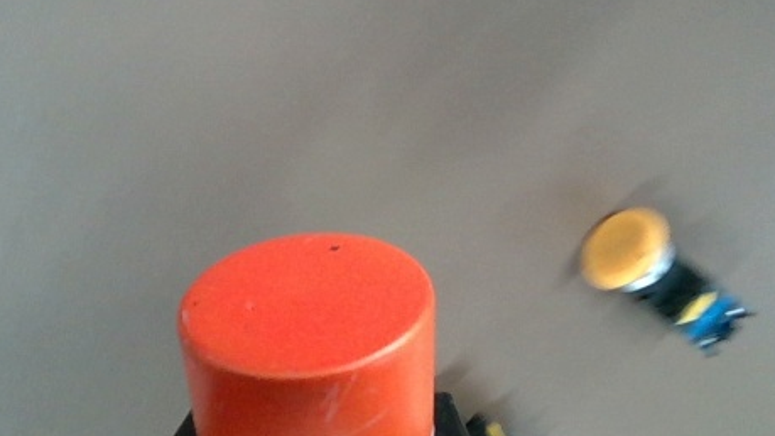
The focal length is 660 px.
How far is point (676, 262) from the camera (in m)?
0.29
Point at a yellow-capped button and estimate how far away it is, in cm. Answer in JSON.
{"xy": [625, 247], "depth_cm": 28.8}
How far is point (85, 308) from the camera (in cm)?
26.6
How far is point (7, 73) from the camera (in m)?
0.23
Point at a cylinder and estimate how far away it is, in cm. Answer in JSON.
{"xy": [306, 330], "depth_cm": 10.2}
